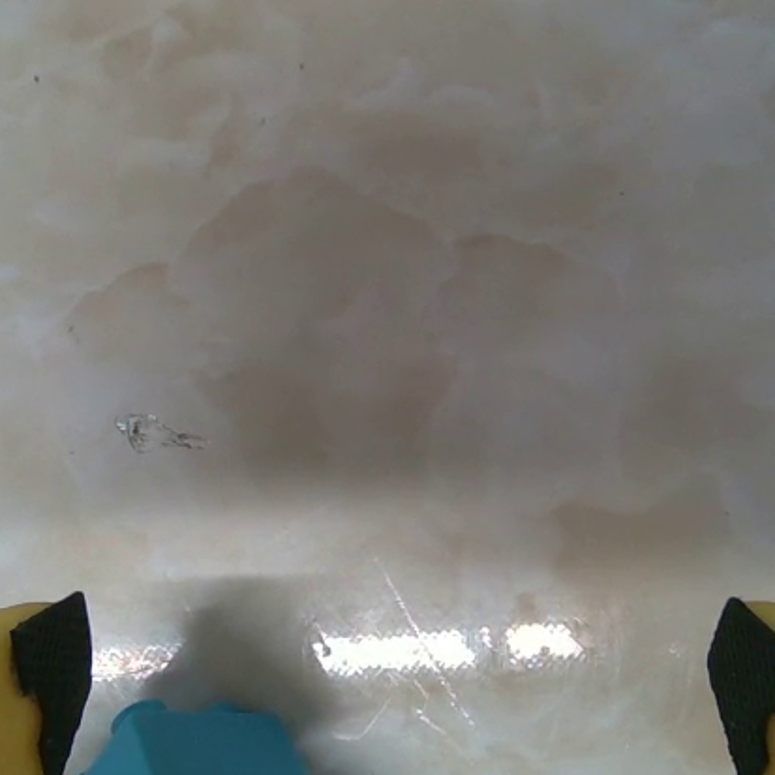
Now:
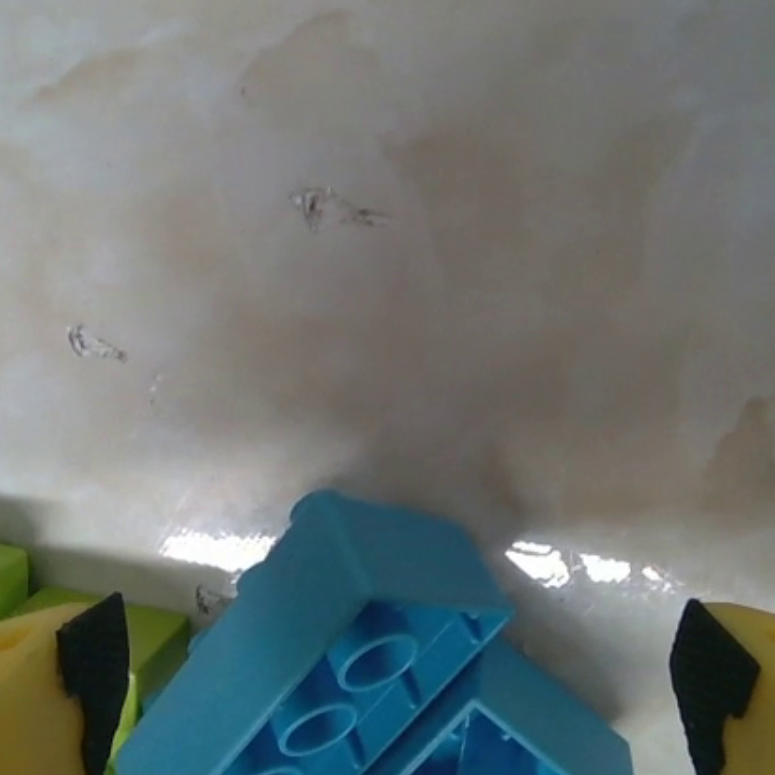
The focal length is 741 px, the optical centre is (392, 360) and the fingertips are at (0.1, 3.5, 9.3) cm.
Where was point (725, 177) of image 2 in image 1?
[485, 410]
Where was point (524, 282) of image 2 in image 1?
[325, 497]
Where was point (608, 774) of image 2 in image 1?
out of view
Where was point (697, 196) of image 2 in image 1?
[464, 425]
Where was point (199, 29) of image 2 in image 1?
[30, 274]
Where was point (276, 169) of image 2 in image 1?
[102, 398]
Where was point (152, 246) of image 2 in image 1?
out of view
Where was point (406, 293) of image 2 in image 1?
[222, 507]
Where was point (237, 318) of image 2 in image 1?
[66, 530]
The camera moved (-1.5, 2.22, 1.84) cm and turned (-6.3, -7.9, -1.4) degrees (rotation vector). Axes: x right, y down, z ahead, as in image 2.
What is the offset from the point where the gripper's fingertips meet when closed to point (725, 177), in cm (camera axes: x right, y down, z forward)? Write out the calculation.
In image 1: (485, 410)
Lens distortion: small
Without the rotation = (485, 410) rotated by (6.3, 7.9, 1.4) degrees = (591, 332)
Shift in y = 332 - 177 = 155 px
Pixels from centre = 332 - 360 = -28 px
Depth = (focal length · move down - pixels from centre · move ahead) / shift = (741 · 2.22 - (-28) · 1.84) / 155 = (1645.02 - (-51.52)) / 155 = 1696.54 / 155 = 10.9 cm
Right of the camera = (x - centre x) · depth / focal length = (725 - 392) · 10.9 / 741 = 4.9 cm
Down from the camera = (y - centre y) · depth / focal length = (177 - 360) · 10.9 / 741 = -2.7 cm
Offset = (right, down, depth) - fingertips = (4.9, -2.7, 10.9) - (0.1, 3.5, 9.3) = (4.8, -6.2, 1.6) cm
If I closed now, would that point be between the fingertips? no
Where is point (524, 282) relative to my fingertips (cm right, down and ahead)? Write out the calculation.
In image 1: (325, 497)
Lens distortion: small
Without the rotation = (325, 497) rotated by (6.3, 7.9, 1.4) degrees = (425, 413)
Shift in y = 413 - 282 = 131 px
Pixels from centre = 413 - 360 = 53 px
Depth = (focal length · move down - pixels from centre · move ahead) / shift = (741 · 2.22 - 53 · 1.84) / 131 = (1645.02 - 97.52) / 131 = 1547.5 / 131 = 11.8 cm
Right of the camera = (x - centre x) · depth / focal length = (524 - 392) · 11.8 / 741 = 2.1 cm
Down from the camera = (y - centre y) · depth / focal length = (282 - 360) · 11.8 / 741 = -1.2 cm
Offset = (right, down, depth) - fingertips = (2.1, -1.2, 11.8) - (0.1, 3.5, 9.3) = (2.0, -4.7, 2.5) cm
If I closed now, would that point be between the fingertips? no
